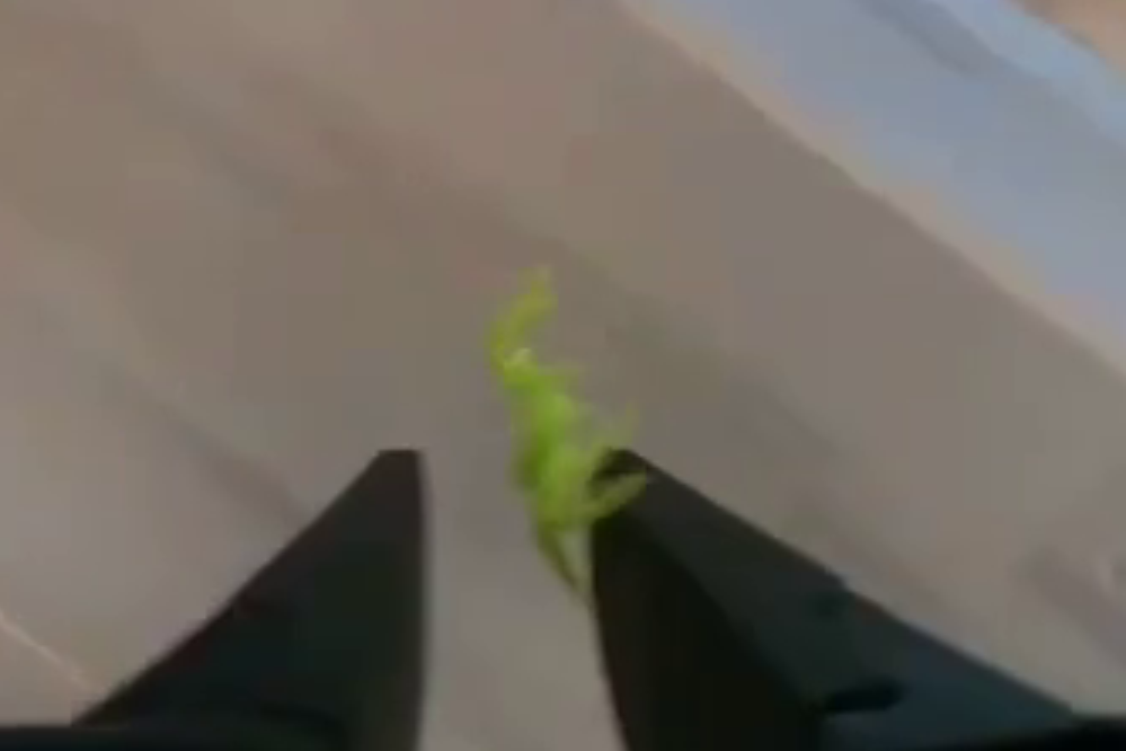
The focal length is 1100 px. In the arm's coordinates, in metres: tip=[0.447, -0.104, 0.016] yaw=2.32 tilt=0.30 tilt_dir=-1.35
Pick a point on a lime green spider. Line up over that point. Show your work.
Lime green spider: at (549, 451)
Going straight down, the gripper lands at: (539, 457)
Error right in the picture: about 0.001 m
Error up in the picture: about 0.002 m
Picture right, in the arm's axes = (cos(yaw), sin(yaw)) = (cos(2.32), sin(2.32)) = (-0.681, 0.732)
Picture up, in the arm's axes = (-sin(yaw), cos(yaw)) = (-0.732, -0.681)
Move = error right * picture right + error up * picture up = 0.001 * (-0.681, 0.732) + 0.002 * (-0.732, -0.681) = (-0.002, -0.001) m
Target = tip + move = (0.447, -0.104) + (-0.002, -0.001) = (0.445, -0.105) m
Distance to move = sqrt((-0.002)^2 + (-0.001)^2) = 0.002 m
Lined up before moving (within 0.02 m)? 0.002 < 0.02, so yes
